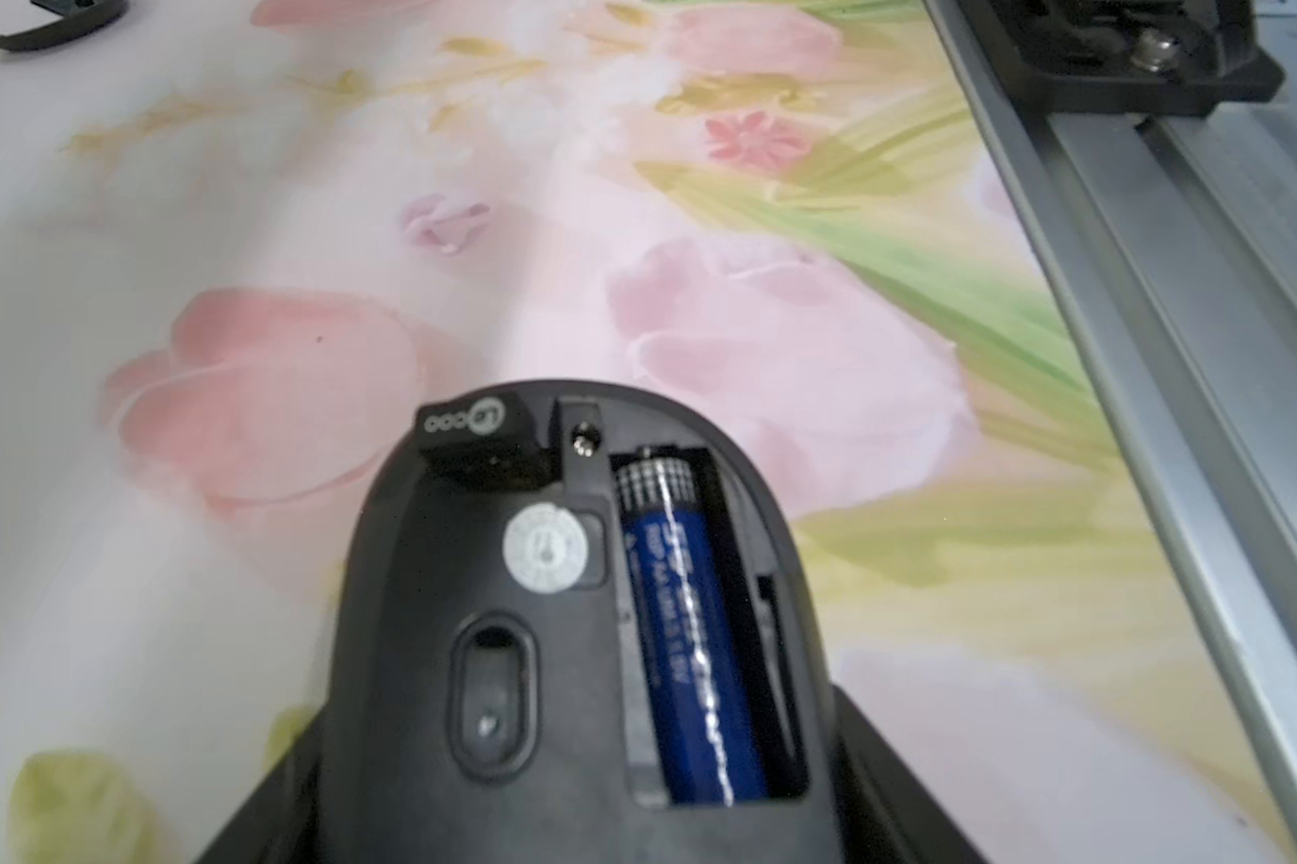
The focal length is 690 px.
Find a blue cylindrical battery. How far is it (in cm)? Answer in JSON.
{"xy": [711, 758], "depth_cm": 6.9}
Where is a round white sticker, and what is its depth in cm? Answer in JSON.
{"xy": [546, 548], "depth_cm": 7.9}
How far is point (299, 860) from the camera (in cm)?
6.5
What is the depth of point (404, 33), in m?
0.241
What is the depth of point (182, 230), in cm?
17.4
